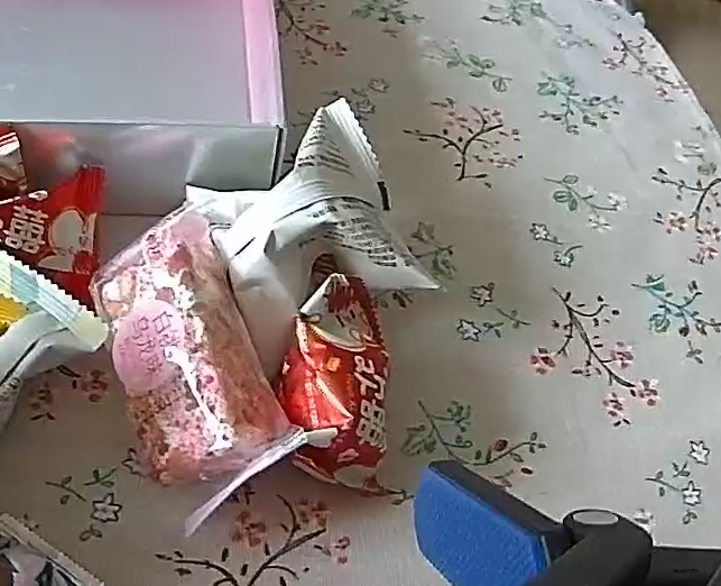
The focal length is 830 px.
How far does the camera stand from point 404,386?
0.925 ft

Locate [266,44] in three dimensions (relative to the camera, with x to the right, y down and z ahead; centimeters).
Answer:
(-3.5, -9.9, 32.2)

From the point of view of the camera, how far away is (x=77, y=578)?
21.0 cm

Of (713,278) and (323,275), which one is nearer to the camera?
(323,275)

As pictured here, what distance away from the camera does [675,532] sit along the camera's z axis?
0.268 m

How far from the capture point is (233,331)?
24.3cm

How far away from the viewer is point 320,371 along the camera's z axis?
0.237 m

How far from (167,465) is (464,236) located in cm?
15.9

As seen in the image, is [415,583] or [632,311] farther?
[632,311]

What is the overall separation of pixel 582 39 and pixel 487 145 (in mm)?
128

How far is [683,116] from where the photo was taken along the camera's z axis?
16.57 inches

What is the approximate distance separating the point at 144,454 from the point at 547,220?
0.198 metres

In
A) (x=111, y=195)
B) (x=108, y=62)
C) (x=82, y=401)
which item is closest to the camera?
(x=82, y=401)

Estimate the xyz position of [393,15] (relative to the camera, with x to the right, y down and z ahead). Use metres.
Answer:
(0.021, -0.143, 0.421)

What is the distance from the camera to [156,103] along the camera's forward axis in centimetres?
34.3

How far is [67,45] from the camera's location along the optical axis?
0.358 meters

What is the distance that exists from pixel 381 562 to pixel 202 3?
284 mm

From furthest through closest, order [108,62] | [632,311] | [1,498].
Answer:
[108,62] → [632,311] → [1,498]

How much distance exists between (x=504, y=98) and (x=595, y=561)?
335 mm

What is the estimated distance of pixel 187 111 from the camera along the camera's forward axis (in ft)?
1.124

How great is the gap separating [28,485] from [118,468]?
0.091ft

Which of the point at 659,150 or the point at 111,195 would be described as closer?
the point at 111,195

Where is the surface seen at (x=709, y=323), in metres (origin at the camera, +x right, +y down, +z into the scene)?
(0.149, 0.013, 0.331)
